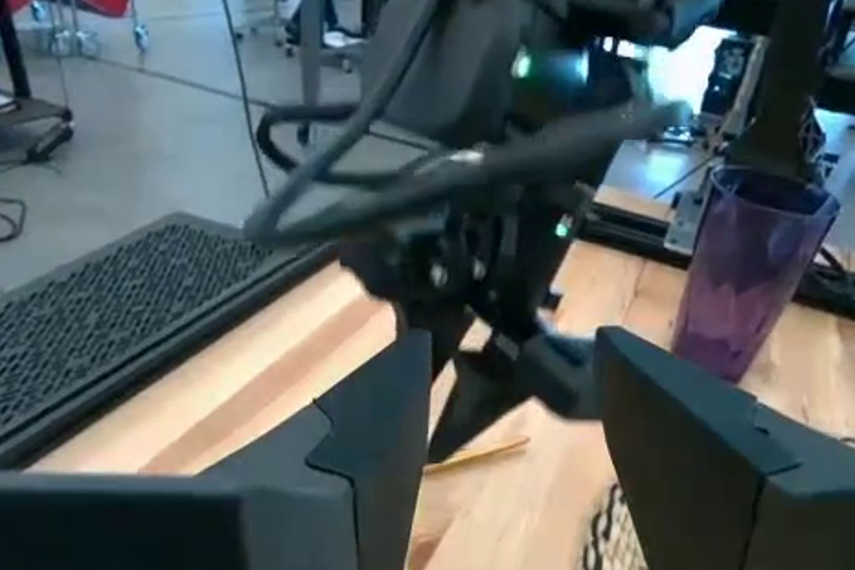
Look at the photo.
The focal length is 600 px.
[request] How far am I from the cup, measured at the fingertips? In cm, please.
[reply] 37.0 cm.
